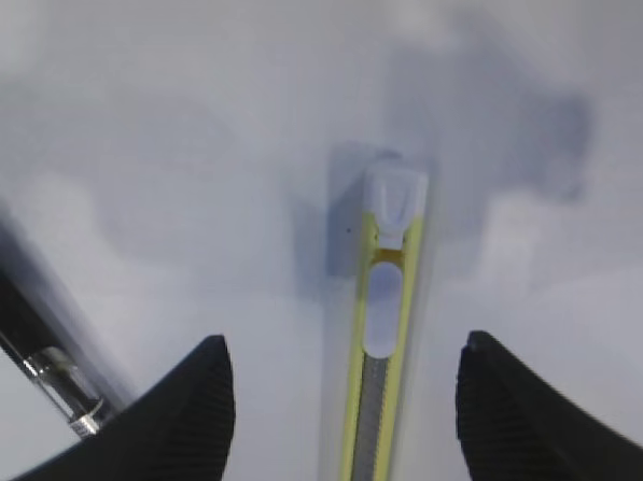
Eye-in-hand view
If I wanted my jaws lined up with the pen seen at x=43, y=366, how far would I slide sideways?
left 0.084 m
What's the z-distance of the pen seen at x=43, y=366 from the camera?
roughly 0.152 m
